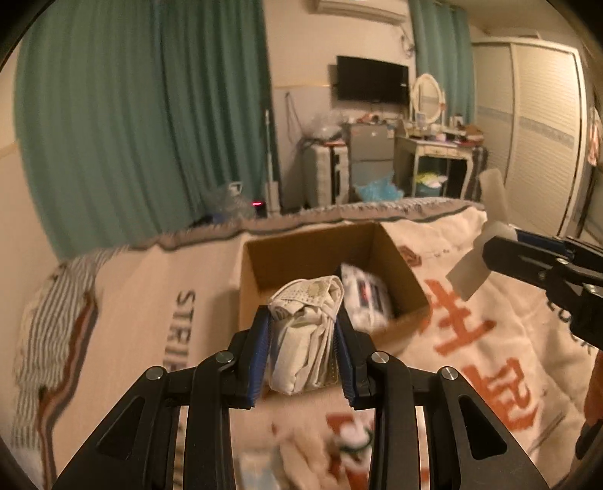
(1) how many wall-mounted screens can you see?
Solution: Just one
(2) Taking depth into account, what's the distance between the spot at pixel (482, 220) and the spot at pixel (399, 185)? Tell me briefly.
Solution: About 1.745 meters.
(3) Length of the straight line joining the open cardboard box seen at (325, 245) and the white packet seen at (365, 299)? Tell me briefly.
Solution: ~0.114 meters
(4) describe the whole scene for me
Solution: A black gripper is holding a rolled, light-coloured cloth-like bundle in front of an open cardboard box on a bed. The bed has a cream cover with large printed lettering, and another gripper is partly in view on the right. Behind it are green curtains, a wall-mounted screen, a suitcase and a dressing table with a mirror.
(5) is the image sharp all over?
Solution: No, it's a bit soft overall, with blur on the items at the bottom edge.
